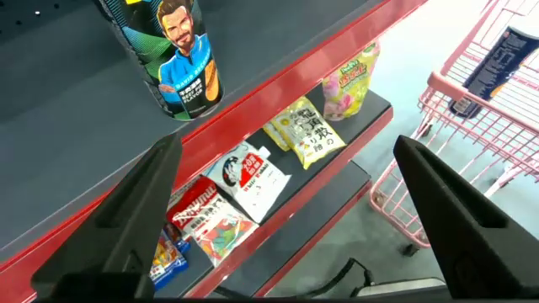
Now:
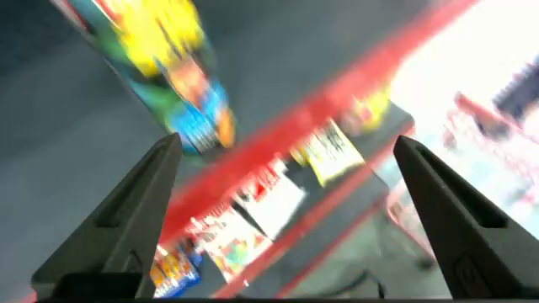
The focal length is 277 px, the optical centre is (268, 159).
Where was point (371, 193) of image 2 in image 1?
[354, 182]
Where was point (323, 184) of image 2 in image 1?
[307, 169]
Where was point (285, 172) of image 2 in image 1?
[269, 159]
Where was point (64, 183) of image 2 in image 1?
[48, 151]
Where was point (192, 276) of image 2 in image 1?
[179, 262]
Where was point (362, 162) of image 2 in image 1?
[344, 149]
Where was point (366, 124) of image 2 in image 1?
[345, 108]
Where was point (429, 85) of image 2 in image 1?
[406, 79]
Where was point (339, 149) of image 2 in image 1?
[323, 137]
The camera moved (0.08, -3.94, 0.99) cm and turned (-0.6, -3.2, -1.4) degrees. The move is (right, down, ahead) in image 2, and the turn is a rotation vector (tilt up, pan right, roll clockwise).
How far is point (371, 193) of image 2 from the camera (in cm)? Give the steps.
Match in image 1: (354, 182)
Lens distortion: small
Corrected for the turn = (354, 182) rotated by (0.6, 3.2, 1.4) degrees = (371, 182)
Shift in y = 182 - 193 = -11 px
Pixels from centre = 182 - 159 = 23 px
Depth = (focal length * move down - pixels from centre * move ahead) / shift = (277 * (-3.94) - 23 * 0.99) / (-11) = (-1091.38 - 22.77) / (-11) = -1114.15 / (-11) = 101.3 cm
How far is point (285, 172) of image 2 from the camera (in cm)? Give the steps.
Match in image 1: (269, 159)
Lens distortion: small
Corrected for the turn = (269, 159) rotated by (0.6, 3.2, 1.4) degrees = (285, 156)
Shift in y = 156 - 172 = -16 px
Pixels from centre = 156 - 159 = -3 px
Depth = (focal length * move down - pixels from centre * move ahead) / shift = (277 * (-3.94) - (-3) * 0.99) / (-16) = (-1091.38 - (-2.97)) / (-16) = -1088.41 / (-16) = 68.0 cm
